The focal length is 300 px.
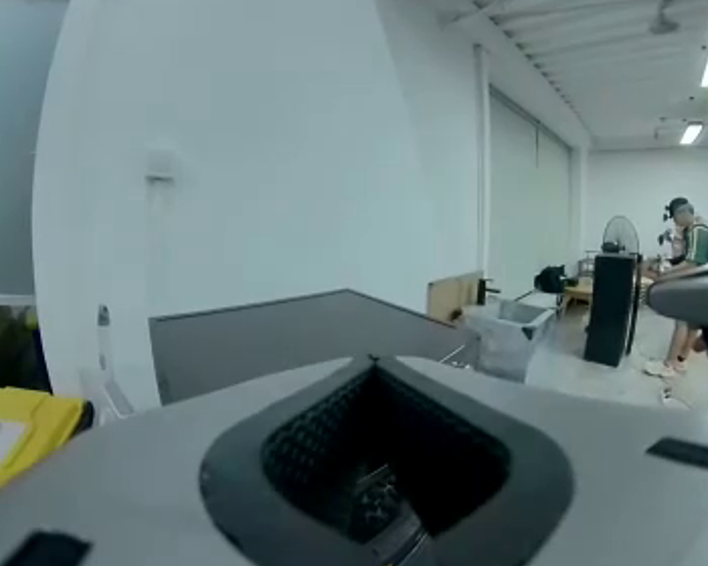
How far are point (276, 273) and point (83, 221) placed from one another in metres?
0.663

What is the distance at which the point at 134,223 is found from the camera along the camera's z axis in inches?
31.91

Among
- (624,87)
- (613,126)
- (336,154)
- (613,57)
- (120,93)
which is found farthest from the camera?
(613,126)

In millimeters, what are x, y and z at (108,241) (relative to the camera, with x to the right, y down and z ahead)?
(-729, -86, 775)

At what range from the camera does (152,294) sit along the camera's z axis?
89.2 cm

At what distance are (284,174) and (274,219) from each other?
172 millimetres

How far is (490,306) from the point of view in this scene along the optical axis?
1982mm

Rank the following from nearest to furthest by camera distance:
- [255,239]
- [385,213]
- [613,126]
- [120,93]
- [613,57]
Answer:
1. [120,93]
2. [255,239]
3. [385,213]
4. [613,57]
5. [613,126]

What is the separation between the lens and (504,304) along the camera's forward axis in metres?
2.066

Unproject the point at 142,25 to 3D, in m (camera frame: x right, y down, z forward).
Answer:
(-0.696, -0.763, 0.632)

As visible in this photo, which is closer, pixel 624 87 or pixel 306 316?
pixel 306 316

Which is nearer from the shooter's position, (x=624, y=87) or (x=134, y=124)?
(x=134, y=124)

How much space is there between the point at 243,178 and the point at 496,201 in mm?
2250

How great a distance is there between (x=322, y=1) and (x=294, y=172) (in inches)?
31.55

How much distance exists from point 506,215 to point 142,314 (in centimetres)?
284.7

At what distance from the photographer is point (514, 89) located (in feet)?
7.704

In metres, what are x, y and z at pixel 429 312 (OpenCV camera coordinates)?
(0.444, 0.181, 1.806)

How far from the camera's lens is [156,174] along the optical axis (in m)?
0.815

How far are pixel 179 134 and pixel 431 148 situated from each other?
130.3cm

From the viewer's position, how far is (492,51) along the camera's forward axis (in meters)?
1.770

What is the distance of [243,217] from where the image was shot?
1.024 metres

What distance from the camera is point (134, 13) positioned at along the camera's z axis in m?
0.602

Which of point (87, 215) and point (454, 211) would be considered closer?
point (87, 215)
